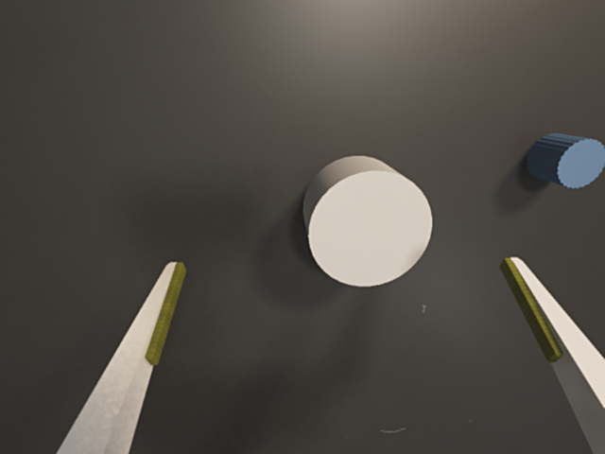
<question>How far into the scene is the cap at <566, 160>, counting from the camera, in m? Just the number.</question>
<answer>0.157</answer>
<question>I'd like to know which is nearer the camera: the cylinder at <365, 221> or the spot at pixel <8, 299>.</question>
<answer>cylinder at <365, 221></answer>
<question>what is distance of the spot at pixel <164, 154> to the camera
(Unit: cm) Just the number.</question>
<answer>16.4</answer>
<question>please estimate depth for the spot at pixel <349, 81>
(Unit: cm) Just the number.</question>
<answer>15.8</answer>
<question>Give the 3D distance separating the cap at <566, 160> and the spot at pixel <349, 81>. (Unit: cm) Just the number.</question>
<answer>10.6</answer>
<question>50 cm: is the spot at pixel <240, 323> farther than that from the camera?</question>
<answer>No.</answer>
